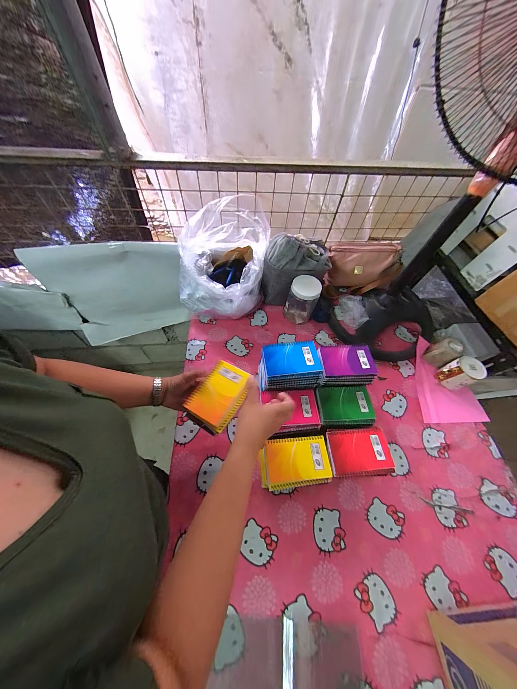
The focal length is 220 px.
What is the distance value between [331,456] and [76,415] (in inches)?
18.12

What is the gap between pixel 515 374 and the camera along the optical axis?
85.9cm

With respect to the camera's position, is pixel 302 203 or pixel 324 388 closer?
pixel 324 388

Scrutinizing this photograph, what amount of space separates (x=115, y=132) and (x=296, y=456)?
0.84 m

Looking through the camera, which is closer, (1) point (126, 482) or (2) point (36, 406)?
(2) point (36, 406)

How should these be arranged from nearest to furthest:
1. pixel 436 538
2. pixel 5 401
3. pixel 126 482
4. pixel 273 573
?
pixel 5 401
pixel 126 482
pixel 273 573
pixel 436 538

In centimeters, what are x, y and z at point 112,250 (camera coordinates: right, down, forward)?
(-51.2, -33.0, 76.0)

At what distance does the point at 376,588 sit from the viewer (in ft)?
1.52

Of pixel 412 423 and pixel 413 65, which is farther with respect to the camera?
pixel 413 65

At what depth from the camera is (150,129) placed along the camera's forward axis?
103.0cm

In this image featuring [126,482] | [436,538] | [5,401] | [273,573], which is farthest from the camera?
[436,538]

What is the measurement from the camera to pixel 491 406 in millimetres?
964

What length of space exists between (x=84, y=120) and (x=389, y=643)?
1438 millimetres

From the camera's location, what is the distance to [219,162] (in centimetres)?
57.2

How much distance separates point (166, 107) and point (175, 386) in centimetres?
125.0

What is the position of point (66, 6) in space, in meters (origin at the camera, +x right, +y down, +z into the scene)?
(-0.309, -0.543, 0.349)

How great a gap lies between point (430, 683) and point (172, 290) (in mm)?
1222

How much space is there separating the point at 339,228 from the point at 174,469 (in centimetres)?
93.7

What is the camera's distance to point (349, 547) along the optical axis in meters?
0.50

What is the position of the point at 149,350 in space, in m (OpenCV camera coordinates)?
(-0.600, 0.033, 1.201)

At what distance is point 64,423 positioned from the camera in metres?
0.22

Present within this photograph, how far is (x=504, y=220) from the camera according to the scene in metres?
0.61

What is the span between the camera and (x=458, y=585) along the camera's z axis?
47.3 cm
